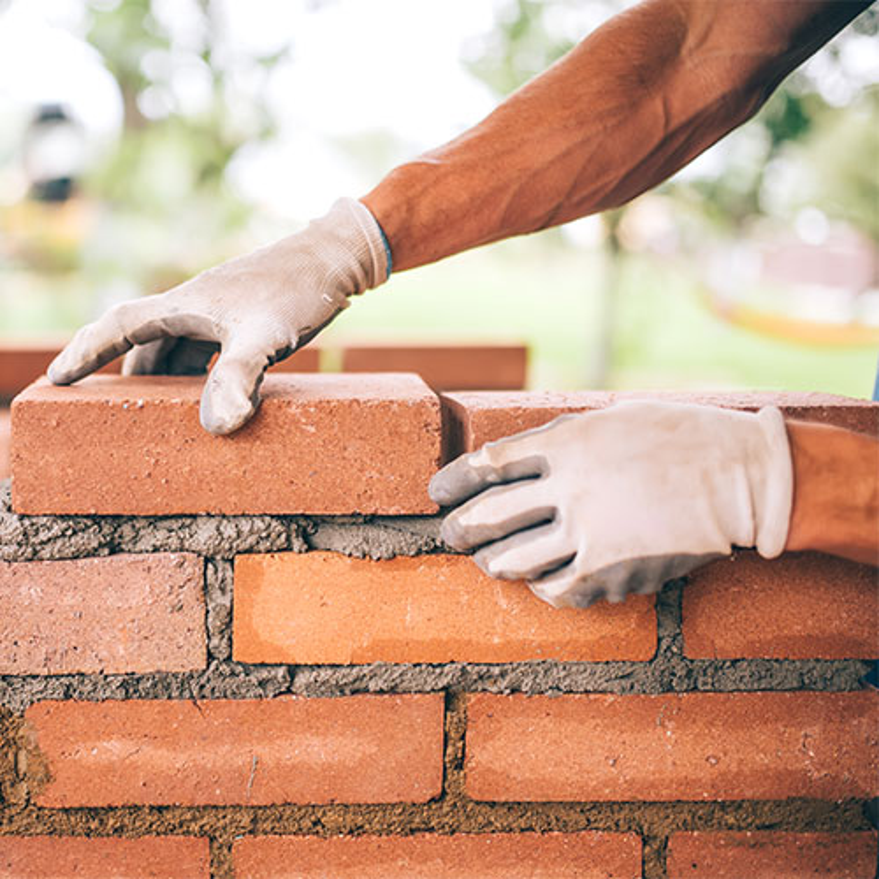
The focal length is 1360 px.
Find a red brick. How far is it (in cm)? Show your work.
Location: (227, 470)
Edge pixels: (13, 452), (438, 445)
Size in the image = sqrt((438 - 13)**2 + (452 - 445)**2) = 425 px
True size ~ 23.1 cm
Depth = focal length * true size / size in the image = 1360 * 23.1 / 425 = 73.9 cm
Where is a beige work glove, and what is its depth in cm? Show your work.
Location: (621, 496)
Edge pixels: (445, 524), (790, 472)
Size in the image = sqrt((790 - 445)**2 + (524 - 472)**2) = 349 px
True size ~ 18.1 cm
Depth = focal length * true size / size in the image = 1360 * 18.1 / 349 = 70.5 cm
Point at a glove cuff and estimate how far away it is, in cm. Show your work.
Location: (774, 486)
Edge pixels: (772, 558), (776, 408)
Size in the image = sqrt((776 - 772)**2 + (558 - 408)**2) = 150 px
True size ~ 7.8 cm
Depth = focal length * true size / size in the image = 1360 * 7.8 / 150 = 70.7 cm
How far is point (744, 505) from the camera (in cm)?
70.4
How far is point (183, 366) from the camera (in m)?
0.847
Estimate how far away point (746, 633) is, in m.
0.780
